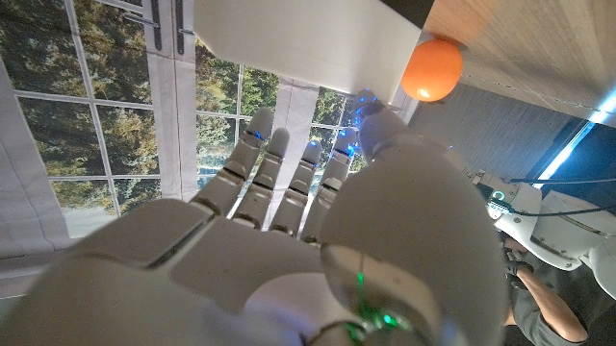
What distance is the point at <313, 136> from the camera at?
(1) 1423 millimeters
(2) 835 millimeters
=> 2
The point at <496, 199> further away than the point at <410, 30>?
(1) No
(2) Yes
=> 2
How far away does the point at <122, 133> sit from the point where this was shot?
(1) 562 millimeters
(2) 969 millimeters
=> 1
The point at <310, 33> is less than 68 millimeters from camera, true?
(1) Yes
(2) No
=> 2
Which is closer to where the photo was taken from, the point at <287, 163> or the point at <67, 93>?
(1) the point at <287, 163>
(2) the point at <67, 93>
=> 2
